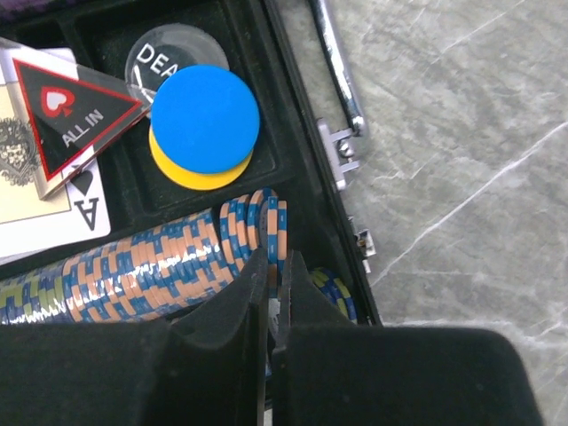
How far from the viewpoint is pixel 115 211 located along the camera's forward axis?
184 millimetres

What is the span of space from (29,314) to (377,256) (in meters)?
0.168

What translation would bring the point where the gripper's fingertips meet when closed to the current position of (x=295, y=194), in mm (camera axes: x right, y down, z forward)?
(8, -27, 38)

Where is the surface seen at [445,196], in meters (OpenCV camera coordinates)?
(0.093, -0.009, 0.219)

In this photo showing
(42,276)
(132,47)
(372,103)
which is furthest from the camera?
(372,103)

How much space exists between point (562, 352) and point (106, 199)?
276mm

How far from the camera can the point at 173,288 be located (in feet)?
0.531

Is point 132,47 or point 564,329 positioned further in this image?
point 564,329

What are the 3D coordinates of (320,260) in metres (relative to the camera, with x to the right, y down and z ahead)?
(0.017, 0.022, 0.182)

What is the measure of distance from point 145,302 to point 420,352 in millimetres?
150

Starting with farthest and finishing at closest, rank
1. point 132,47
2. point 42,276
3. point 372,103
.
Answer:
point 372,103 → point 132,47 → point 42,276

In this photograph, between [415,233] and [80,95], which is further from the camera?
[415,233]

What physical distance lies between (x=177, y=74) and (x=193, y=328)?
13.3cm

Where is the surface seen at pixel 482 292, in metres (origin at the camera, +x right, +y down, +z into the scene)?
(0.118, 0.047, 0.224)

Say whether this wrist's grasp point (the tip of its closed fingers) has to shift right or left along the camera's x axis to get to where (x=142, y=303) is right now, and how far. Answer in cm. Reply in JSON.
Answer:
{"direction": "left", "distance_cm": 5.7}

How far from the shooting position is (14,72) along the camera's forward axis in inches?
6.50

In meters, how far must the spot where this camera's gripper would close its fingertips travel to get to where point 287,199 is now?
0.047

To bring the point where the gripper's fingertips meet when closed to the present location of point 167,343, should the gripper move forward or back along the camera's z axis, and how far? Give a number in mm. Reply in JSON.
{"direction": "back", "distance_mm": 113}

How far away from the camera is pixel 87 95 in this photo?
6.89 inches

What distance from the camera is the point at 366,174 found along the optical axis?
214 millimetres

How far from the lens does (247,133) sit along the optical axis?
18.4 cm

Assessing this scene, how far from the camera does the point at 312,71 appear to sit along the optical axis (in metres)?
0.207

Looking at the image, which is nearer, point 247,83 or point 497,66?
point 247,83

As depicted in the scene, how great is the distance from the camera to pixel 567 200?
22.6 cm

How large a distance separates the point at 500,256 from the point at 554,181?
0.182ft

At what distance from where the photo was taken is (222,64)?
0.624 feet

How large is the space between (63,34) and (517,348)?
29.6 centimetres
